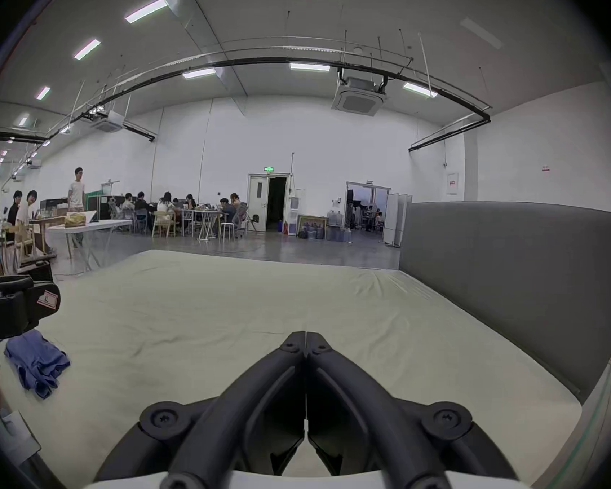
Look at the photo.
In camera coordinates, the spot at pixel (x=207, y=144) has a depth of 22.1 ft.
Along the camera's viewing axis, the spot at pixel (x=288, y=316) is 2.2 ft out.
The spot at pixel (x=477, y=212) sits 2.3 ft from the camera.
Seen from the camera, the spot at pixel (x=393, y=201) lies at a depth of 22.0 ft.
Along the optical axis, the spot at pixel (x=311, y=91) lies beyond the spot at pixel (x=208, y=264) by 16.5 ft.
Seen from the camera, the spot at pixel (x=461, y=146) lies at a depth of 19.1 ft.
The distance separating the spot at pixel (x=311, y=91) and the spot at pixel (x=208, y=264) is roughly 25.1 ft.
